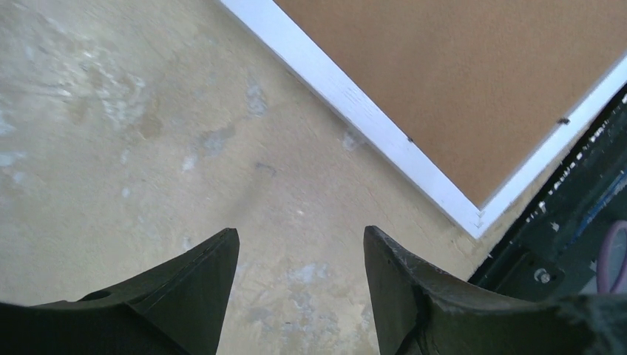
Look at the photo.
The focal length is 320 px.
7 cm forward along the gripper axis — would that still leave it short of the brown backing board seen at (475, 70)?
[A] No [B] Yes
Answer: B
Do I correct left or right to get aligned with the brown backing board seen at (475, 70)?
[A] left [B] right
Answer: B
